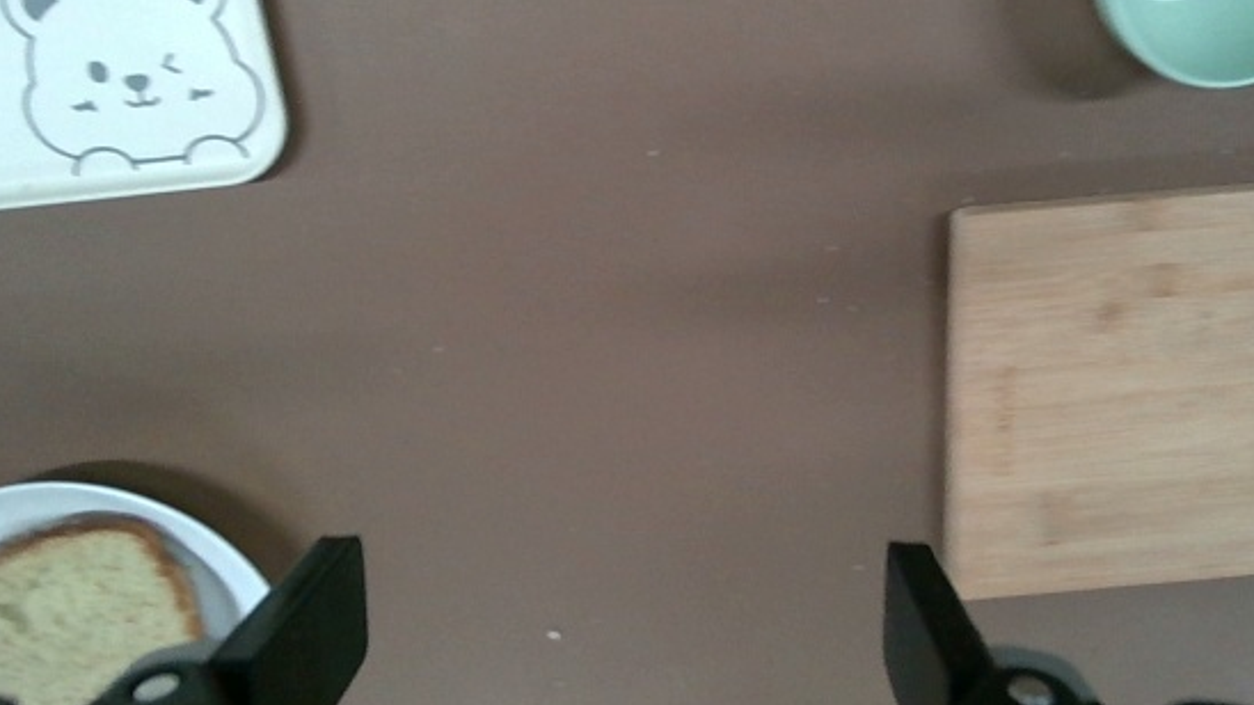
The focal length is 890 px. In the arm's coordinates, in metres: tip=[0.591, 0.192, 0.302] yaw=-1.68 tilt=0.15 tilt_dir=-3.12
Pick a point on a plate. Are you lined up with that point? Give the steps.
Plate: pixel (232, 587)
Going straight down, the gripper lands at: (653, 200)
Gap right in the picture ≈ -0.238 m
Gap up in the picture ≈ -0.211 m
Picture right, in the arm's axes = (cos(yaw), sin(yaw)) = (cos(-1.68), sin(-1.68)) = (-0.109, -0.994)
Picture up, in the arm's axes = (-sin(yaw), cos(yaw)) = (0.994, -0.109)
Move = gap right × picture right + gap up × picture up = -0.238 × (-0.109, -0.994) + (-0.211) × (0.994, -0.109) = (-0.184, 0.260) m
Goal = tip + move = (0.591, 0.192) + (-0.184, 0.260) = (0.407, 0.452) m
Length of the move = √((-0.184)² + 0.260²) = 0.319 m
Lined up (within 0.02 m)? 0.319 ≥ 0.02, so no
